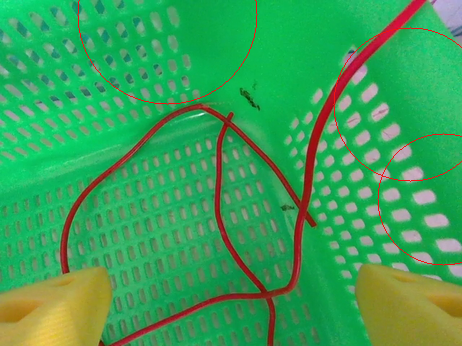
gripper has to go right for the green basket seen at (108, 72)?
no

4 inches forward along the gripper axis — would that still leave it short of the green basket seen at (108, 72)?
no

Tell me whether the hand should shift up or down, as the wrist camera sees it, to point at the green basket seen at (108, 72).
up

